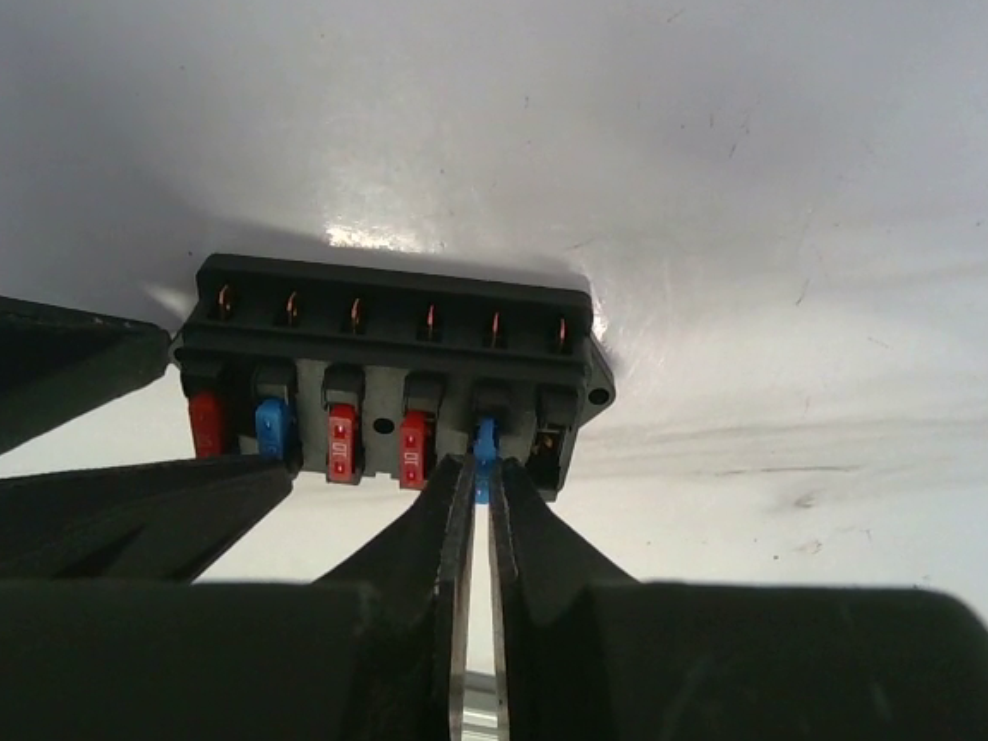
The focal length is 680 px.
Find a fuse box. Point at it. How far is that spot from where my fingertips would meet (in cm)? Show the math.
Where the fingertips would meet: pixel (468, 470), depth ~ 14.9 cm
Fuse box: pixel (349, 374), depth ~ 14.7 cm
Forward = object depth - fingertip depth = 14.7 - 14.9 = -0.2 cm
Right of the fingertips ~ -2.6 cm
Down from the fingertips ~ -2.1 cm
Straight-line distance = sqrt(forward**2 + right**2 + down**2) = sqrt((-0.2)**2 + (-2.6)**2 + (-2.1)**2) = 3.3 cm
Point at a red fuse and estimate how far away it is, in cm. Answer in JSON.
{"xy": [342, 414], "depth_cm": 14.8}
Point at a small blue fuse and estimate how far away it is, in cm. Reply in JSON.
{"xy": [273, 414], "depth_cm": 14.5}
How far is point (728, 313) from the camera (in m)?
0.170
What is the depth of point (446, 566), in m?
0.084
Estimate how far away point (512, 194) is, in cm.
15.2
